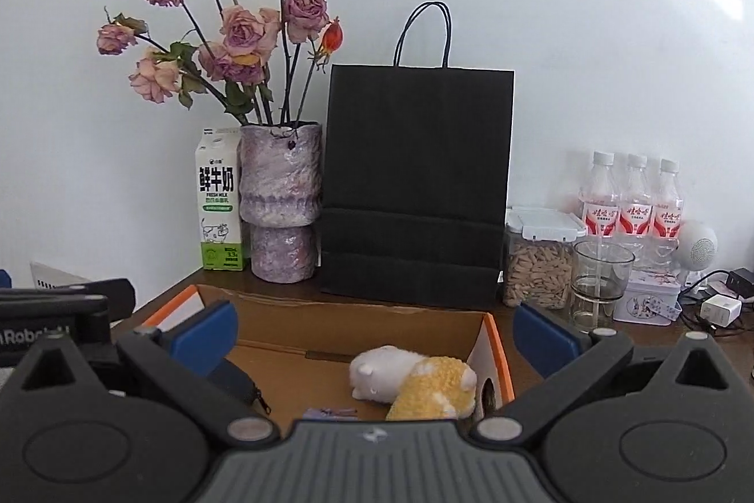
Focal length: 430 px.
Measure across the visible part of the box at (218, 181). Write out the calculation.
Actual size ≈ 23.0 cm
Opposite edges: (216, 129), (223, 270)
Apparent size = sqrt((223 - 216)^2 + (270 - 129)^2) = 141 px
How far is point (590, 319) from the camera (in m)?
0.498
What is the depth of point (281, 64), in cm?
59.1
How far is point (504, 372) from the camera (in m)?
0.307
